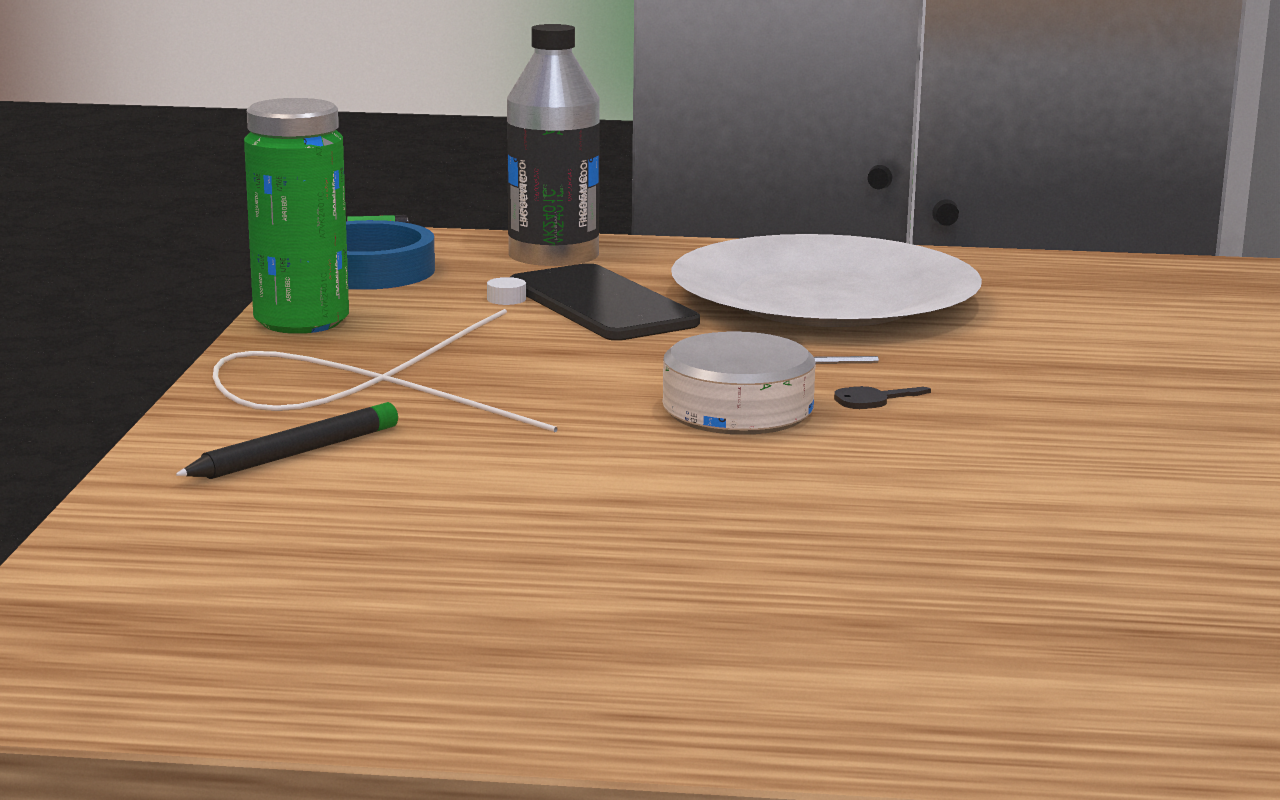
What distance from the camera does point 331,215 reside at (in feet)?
4.217

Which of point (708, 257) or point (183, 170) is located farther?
point (183, 170)

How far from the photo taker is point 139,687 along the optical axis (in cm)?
85.1

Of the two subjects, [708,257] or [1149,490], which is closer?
[1149,490]

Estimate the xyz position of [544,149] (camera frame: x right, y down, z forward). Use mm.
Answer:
(-66, -172, 1432)

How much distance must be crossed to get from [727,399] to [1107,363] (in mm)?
274

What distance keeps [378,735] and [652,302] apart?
0.579 metres

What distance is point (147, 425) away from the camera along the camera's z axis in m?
1.144

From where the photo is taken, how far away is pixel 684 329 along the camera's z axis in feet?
4.333

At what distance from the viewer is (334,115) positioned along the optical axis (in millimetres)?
1276

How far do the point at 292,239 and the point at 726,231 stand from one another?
118.9 centimetres

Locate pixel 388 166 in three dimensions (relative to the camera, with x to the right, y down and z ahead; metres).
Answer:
(-0.639, -0.593, 5.294)

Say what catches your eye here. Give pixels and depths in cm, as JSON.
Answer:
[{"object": "phone", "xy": [606, 302], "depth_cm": 134.8}]

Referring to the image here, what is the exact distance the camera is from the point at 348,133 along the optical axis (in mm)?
5662

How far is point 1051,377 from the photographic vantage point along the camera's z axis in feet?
4.070

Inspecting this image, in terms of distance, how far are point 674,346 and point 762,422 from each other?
0.074 m

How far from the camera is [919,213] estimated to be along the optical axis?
7.159 feet

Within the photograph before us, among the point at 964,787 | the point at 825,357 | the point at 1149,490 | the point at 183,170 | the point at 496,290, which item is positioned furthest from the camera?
the point at 183,170
